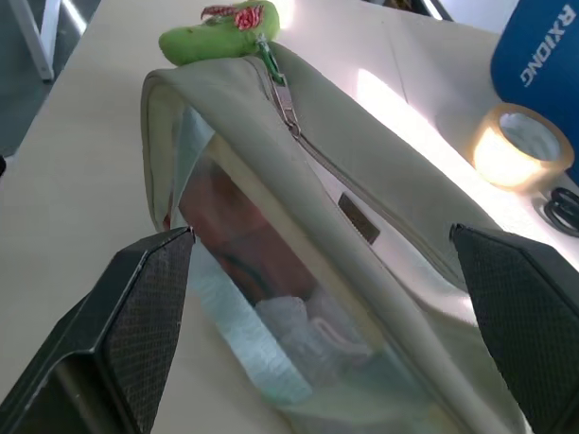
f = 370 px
1. In this image, is point x=129, y=387 over 3 centimeters away from the camera? Write 1 for yes and 0 for no.
1
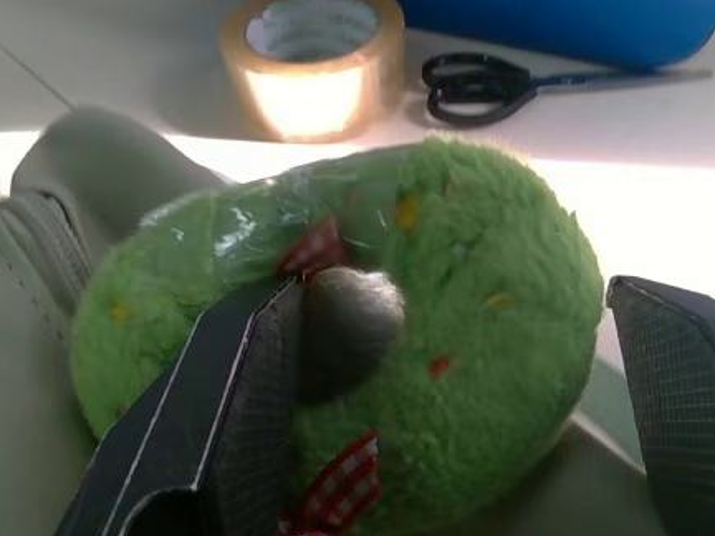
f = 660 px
2. In this image, is point x=12, y=520 over 6 centimeters away from the camera? Write 1 for yes and 0 for no.
1
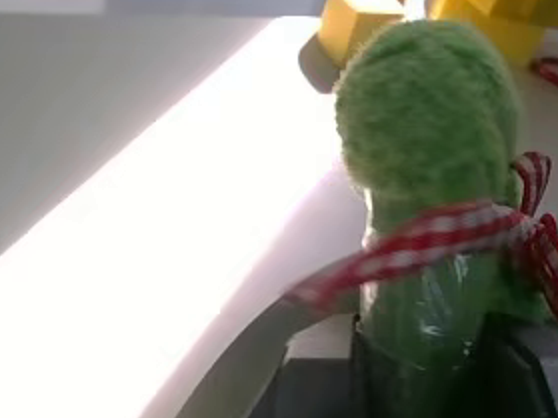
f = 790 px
3. In this image, is point x=279, y=417 over 10 centimeters away from the camera? Write 1 for yes and 0 for no.
0
